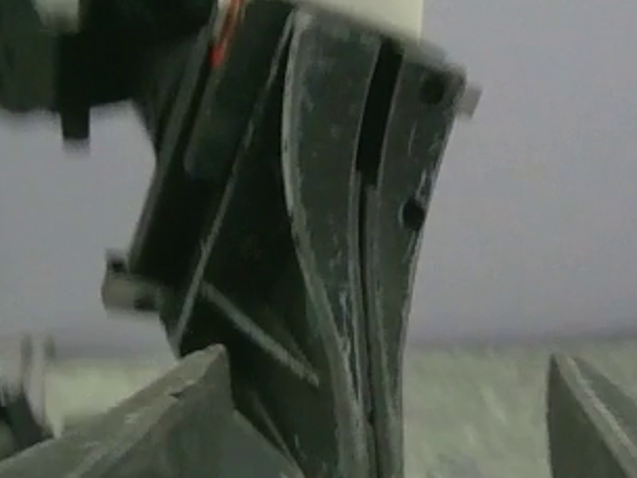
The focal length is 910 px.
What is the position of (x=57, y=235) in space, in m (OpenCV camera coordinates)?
(-0.222, -0.002, 0.816)

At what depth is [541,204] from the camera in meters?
0.920

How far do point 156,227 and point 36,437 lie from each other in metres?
0.332

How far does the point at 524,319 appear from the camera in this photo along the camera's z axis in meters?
0.948

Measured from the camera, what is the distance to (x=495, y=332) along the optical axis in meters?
0.917

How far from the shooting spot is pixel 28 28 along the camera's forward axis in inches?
12.72

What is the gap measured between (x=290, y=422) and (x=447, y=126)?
8.4 cm

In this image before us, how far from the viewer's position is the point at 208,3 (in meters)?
0.279

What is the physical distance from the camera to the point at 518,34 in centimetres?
82.2

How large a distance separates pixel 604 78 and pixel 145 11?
66.2 centimetres

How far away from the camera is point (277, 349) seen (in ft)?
0.740

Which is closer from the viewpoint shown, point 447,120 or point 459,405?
point 447,120

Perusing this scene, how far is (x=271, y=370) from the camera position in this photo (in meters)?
0.229

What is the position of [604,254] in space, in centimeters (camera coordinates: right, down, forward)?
(31.6, 1.7, 97.4)

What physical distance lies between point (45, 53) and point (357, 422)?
0.616 ft

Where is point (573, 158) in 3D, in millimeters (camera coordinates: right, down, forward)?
(260, -82, 903)

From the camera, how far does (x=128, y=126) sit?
0.783 meters

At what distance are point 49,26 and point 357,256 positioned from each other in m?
0.161
